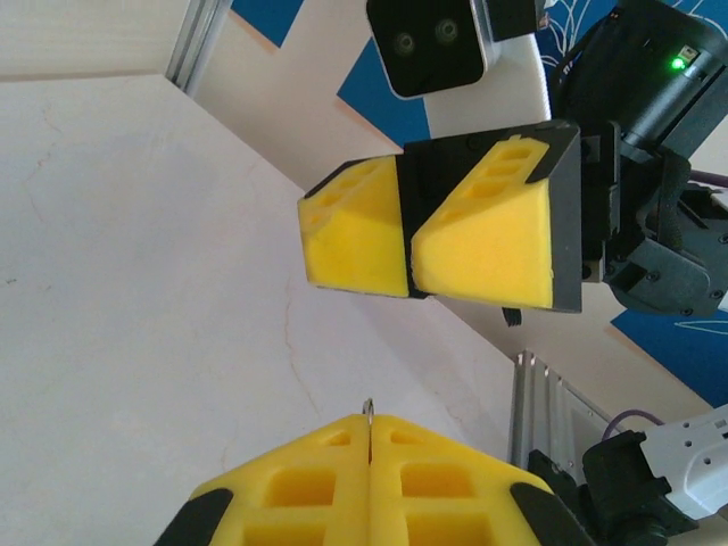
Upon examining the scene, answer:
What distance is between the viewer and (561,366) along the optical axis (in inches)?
28.93

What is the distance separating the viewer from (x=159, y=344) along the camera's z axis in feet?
1.226

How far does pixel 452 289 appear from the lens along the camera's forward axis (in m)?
0.114

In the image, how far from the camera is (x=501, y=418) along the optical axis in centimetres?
56.9

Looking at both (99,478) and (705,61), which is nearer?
(705,61)

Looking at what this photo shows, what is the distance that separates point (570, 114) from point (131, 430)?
34.1cm

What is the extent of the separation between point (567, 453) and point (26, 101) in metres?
0.776

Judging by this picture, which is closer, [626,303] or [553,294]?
[553,294]

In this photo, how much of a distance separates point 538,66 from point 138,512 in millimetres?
333

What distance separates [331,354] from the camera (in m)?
0.477

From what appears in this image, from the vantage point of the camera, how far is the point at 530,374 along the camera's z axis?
27.00 inches

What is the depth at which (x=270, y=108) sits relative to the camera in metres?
0.718

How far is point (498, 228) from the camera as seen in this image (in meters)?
0.112

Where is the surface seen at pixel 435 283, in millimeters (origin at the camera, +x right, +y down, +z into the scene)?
(18, 3, 113)

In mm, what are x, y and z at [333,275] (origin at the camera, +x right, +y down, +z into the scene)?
(-10, 1, 145)

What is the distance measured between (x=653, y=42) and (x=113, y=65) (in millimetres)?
651

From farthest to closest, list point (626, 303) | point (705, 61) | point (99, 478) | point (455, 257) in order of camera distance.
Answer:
1. point (99, 478)
2. point (626, 303)
3. point (705, 61)
4. point (455, 257)
